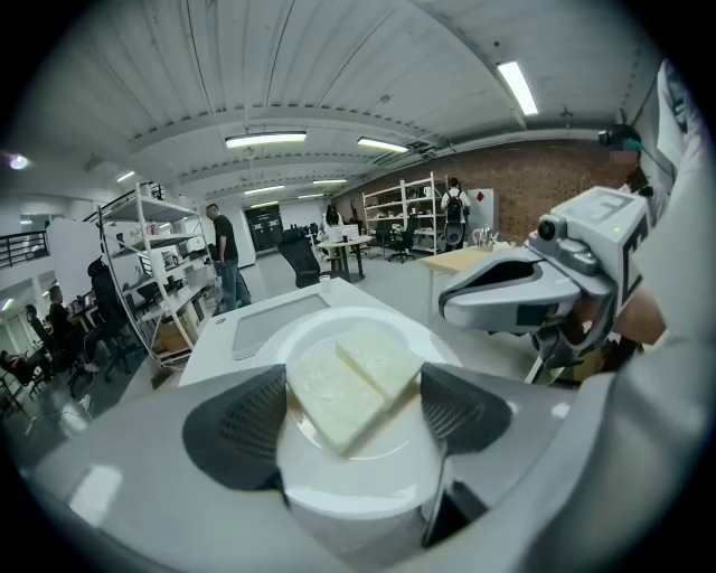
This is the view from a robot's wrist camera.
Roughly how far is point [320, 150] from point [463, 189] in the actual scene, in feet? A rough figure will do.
~9 ft
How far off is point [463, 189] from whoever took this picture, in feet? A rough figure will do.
~8 ft
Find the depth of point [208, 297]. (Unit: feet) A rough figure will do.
~6 ft
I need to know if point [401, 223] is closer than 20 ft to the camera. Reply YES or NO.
YES
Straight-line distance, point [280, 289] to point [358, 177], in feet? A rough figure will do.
~13 ft
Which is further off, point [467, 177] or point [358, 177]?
point [358, 177]
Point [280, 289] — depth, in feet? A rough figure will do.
~9 ft
